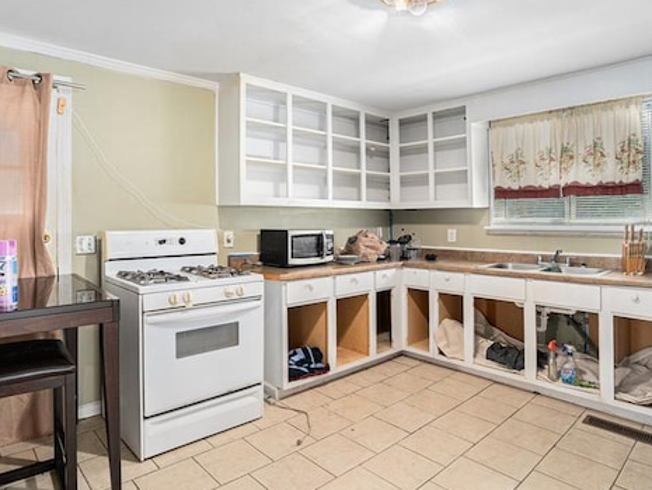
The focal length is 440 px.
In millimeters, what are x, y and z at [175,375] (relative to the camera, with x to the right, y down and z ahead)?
(-814, 701, 2373)

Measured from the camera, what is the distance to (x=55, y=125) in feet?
8.46

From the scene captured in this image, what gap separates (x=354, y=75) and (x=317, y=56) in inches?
18.9

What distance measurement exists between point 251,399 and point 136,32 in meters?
2.25

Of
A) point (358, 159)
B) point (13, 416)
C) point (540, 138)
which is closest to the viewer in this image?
point (13, 416)

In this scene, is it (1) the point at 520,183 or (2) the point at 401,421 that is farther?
(1) the point at 520,183

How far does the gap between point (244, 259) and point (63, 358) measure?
172 centimetres

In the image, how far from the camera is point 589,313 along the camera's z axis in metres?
3.16

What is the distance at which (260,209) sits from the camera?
3.63 m

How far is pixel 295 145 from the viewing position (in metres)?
3.81

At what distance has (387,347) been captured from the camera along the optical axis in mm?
3876

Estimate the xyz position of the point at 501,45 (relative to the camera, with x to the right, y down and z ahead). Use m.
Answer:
(1.08, -1.23, 2.68)

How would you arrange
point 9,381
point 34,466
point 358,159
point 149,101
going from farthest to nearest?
point 358,159, point 149,101, point 34,466, point 9,381

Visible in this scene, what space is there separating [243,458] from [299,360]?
1.00 m

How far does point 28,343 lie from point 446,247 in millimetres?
3405

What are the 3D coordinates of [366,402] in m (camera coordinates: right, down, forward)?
(0.27, 1.06, 3.03)

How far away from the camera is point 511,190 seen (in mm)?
3757

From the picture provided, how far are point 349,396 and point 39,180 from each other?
242cm

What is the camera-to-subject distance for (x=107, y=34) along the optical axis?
7.83ft

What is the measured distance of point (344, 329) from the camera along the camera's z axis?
3.82m

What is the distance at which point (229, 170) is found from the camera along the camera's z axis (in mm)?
3242

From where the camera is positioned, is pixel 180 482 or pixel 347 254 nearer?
pixel 180 482

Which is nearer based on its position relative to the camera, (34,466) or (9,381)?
(9,381)
